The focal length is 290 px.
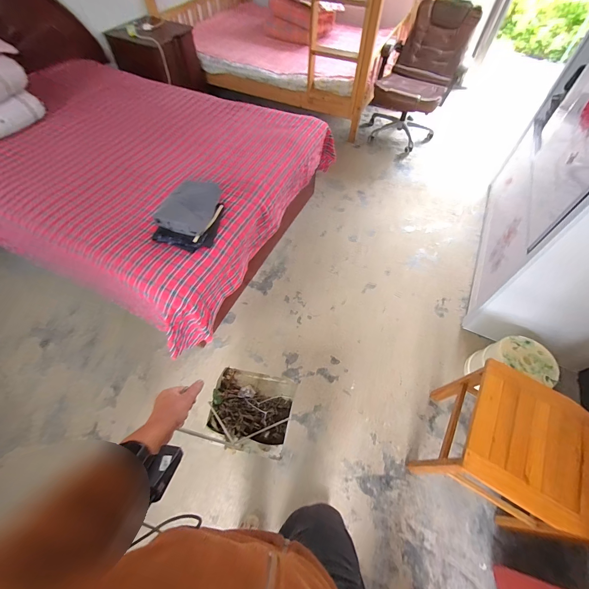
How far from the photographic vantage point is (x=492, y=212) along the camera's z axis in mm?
1975

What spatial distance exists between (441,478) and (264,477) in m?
0.718

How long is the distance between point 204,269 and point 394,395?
1.042 metres

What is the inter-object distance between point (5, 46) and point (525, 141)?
10.878ft

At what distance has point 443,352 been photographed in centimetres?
152.5

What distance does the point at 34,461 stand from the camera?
1265 mm

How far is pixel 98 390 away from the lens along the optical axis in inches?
54.68

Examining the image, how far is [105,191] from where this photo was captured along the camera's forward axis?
55.50 inches

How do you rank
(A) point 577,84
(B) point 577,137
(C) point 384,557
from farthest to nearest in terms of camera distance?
(A) point 577,84 > (B) point 577,137 > (C) point 384,557

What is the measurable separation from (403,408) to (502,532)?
538 mm

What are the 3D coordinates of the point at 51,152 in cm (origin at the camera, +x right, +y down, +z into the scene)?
(-143.1, -83.9, 169.6)

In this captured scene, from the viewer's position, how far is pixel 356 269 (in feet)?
5.952

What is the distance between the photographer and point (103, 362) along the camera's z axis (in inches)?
57.06

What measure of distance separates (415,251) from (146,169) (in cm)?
165.6

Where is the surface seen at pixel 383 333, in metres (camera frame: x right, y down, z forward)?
(0.489, 0.211, 1.578)

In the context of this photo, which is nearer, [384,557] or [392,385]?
[384,557]

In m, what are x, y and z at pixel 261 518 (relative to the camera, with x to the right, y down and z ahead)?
(-0.130, 0.869, 1.117)

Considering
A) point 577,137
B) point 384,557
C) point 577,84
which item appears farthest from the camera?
point 577,84

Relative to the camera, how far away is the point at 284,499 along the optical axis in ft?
3.768

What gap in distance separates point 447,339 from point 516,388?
621 millimetres

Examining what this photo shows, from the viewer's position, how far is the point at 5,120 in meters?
1.715

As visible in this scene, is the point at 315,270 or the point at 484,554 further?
the point at 315,270

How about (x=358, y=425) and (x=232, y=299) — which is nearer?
(x=358, y=425)
